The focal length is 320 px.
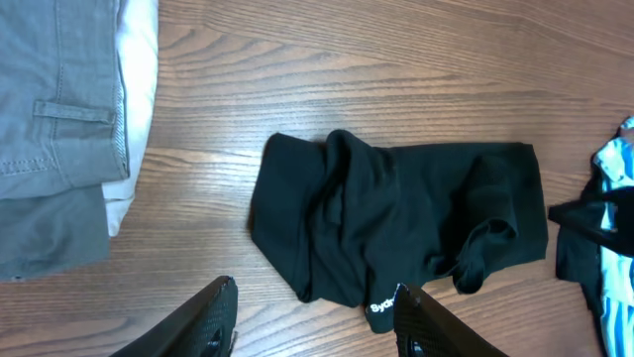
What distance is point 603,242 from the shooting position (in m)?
0.321

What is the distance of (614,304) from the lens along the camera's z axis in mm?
504

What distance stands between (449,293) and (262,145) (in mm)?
312

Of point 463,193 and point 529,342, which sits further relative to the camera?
point 529,342

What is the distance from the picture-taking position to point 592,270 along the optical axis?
503 millimetres

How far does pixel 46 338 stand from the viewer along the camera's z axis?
28.2cm

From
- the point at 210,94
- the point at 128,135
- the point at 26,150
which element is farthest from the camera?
the point at 210,94

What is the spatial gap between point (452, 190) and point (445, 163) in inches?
1.48

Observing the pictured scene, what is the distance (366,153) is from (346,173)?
3.2 cm

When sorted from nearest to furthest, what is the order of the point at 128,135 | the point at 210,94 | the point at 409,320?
the point at 409,320, the point at 128,135, the point at 210,94

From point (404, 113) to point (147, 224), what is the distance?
1.033ft

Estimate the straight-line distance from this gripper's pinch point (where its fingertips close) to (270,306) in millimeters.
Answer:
278

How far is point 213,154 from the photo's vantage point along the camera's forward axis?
1.077 ft

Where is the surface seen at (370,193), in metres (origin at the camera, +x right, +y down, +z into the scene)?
(0.061, 0.017, 0.371)

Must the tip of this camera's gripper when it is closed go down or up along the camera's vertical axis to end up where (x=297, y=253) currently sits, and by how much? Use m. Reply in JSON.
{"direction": "down", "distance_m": 0.046}

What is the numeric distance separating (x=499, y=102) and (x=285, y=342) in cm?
42.4

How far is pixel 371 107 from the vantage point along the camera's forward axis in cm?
38.8

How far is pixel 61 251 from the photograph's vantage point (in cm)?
24.4

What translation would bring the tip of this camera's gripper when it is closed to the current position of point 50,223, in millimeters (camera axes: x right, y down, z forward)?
(-198, -1, 141)

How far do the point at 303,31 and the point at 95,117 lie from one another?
0.227 metres

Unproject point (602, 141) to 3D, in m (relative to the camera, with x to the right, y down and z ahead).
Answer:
(0.473, -0.063, 0.529)

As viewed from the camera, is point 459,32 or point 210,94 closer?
point 210,94

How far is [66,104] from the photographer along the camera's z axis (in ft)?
0.771

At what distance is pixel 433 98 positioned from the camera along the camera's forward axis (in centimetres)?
41.6

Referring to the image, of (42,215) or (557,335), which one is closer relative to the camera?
(42,215)

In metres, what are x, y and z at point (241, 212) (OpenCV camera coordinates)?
(-0.080, 0.035, 0.337)

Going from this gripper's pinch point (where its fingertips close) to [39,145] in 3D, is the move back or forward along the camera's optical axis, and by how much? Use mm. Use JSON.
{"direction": "forward", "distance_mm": 125}
